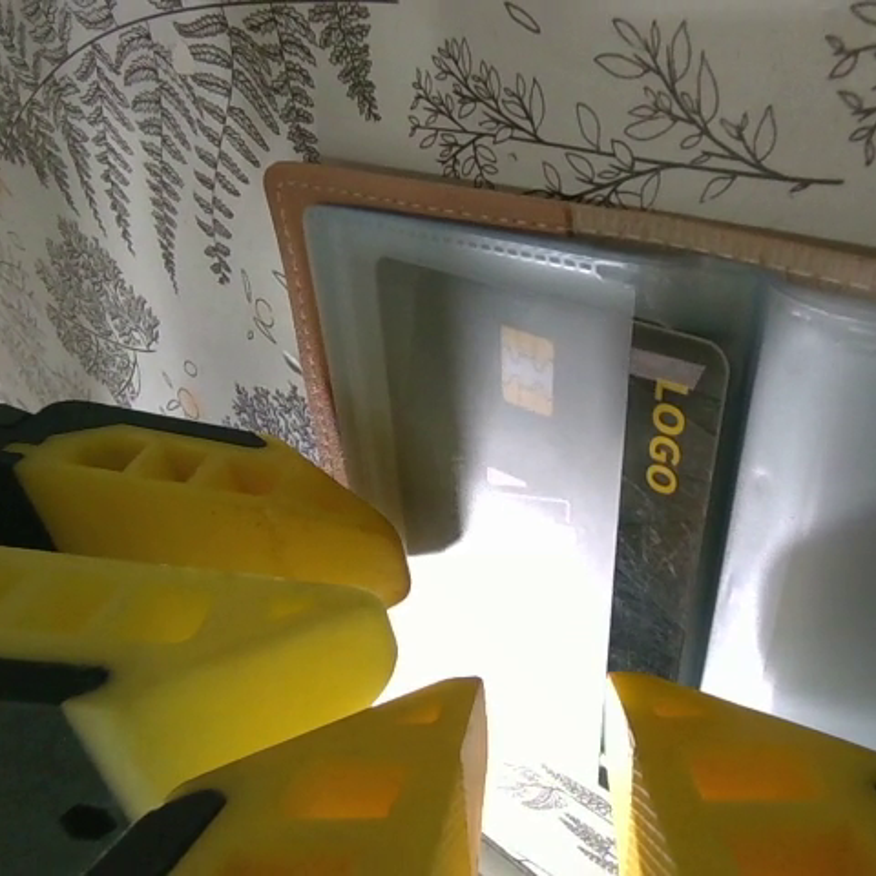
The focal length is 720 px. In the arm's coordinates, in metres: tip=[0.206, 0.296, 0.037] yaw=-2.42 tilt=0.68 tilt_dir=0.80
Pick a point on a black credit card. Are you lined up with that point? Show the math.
Black credit card: pixel (676, 396)
Where the gripper would land if lowered straight down: (643, 608)
Gap right in the image ≈ 0.003 m
Gap up in the image ≈ 0.038 m
Image right, in the arm's axes = (cos(yaw), sin(yaw)) = (cos(-2.42), sin(-2.42)) = (-0.751, -0.661)
Image up, in the arm's axes = (-sin(yaw), cos(yaw)) = (0.661, -0.751)
Move = gap right × image right + gap up × image up = 0.003 × (-0.751, -0.661) + 0.038 × (0.661, -0.751) = (0.023, -0.031) m
Target = tip + move = (0.206, 0.296) + (0.023, -0.031) = (0.229, 0.265) m
Length of the move = √(0.023² + (-0.031)²) = 0.039 m
Lined up (within 0.02 m)? 0.039 ≥ 0.02, so no
